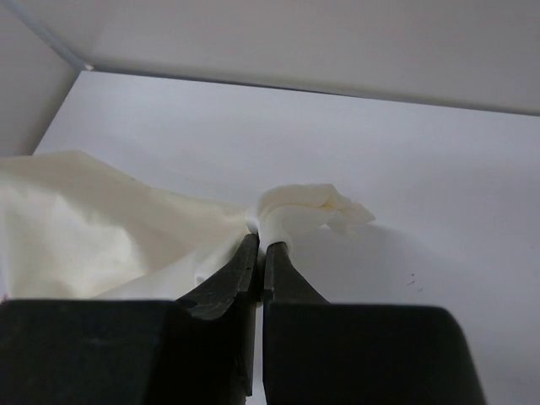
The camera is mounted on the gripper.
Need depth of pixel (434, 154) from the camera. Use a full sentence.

The z-distance from the camera to pixel (434, 154) is 0.514 metres.

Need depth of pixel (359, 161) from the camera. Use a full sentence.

The z-distance from the camera to pixel (359, 161) is 0.539 metres.

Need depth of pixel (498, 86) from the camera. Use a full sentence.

The z-distance from the camera to pixel (498, 86) is 0.473 metres.

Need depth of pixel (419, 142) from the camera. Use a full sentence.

The z-distance from the camera to pixel (419, 142) is 0.527 metres.

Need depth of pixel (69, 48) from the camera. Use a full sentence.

The z-distance from the camera to pixel (69, 48) is 0.741 metres.

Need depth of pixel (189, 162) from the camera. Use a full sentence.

The z-distance from the camera to pixel (189, 162) is 0.617 metres.

